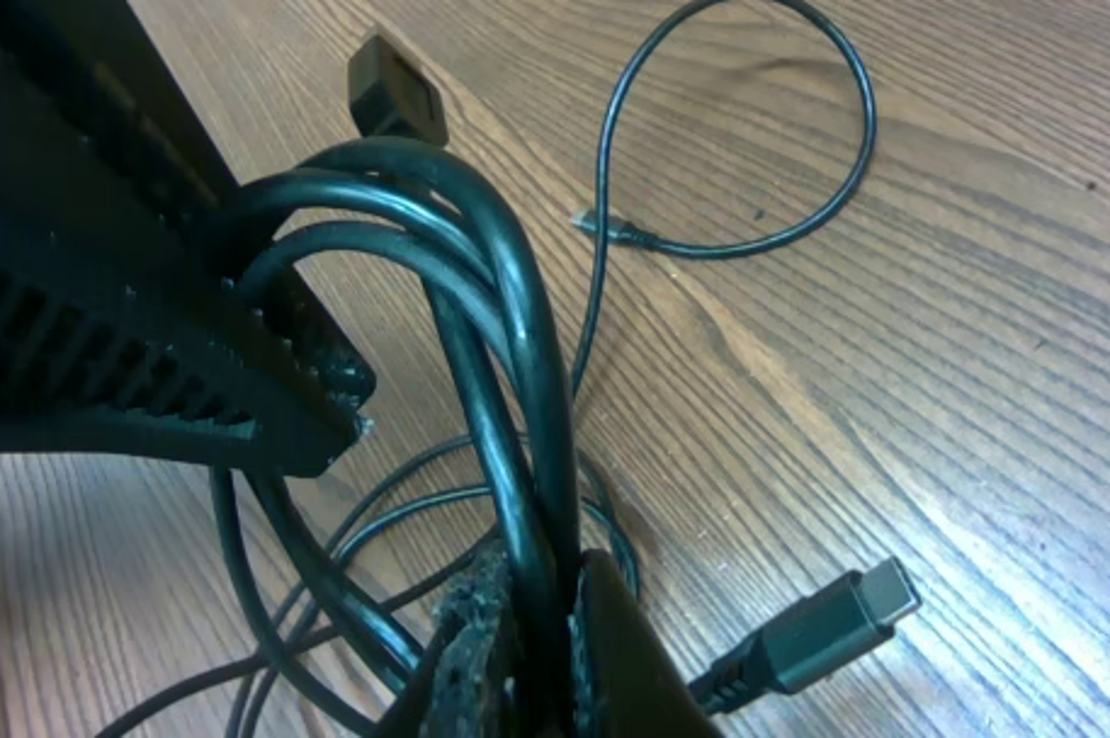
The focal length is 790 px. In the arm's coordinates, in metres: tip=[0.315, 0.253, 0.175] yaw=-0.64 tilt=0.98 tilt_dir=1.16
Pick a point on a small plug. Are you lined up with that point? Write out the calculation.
Small plug: pixel (834, 625)
Where the gripper would land, going straight down: (757, 683)
Offset right in the image ~ 0.029 m
Offset up in the image ~ -0.001 m
Image right, in the arm's axes = (cos(yaw), sin(yaw)) = (cos(-0.64), sin(-0.64)) = (0.802, -0.597)
Image up, in the arm's axes = (-sin(yaw), cos(yaw)) = (0.597, 0.802)
Move = offset right * image right + offset up * image up = 0.029 * (0.802, -0.597) + (-0.001) * (0.597, 0.802) = (0.023, -0.018) m
Goal = tip + move = (0.315, 0.253) + (0.023, -0.018) = (0.338, 0.235) m
Distance to move = sqrt(0.023**2 + (-0.018)**2) = 0.029 m
Lined up (within 0.02 m)? 0.029 >= 0.02, so no
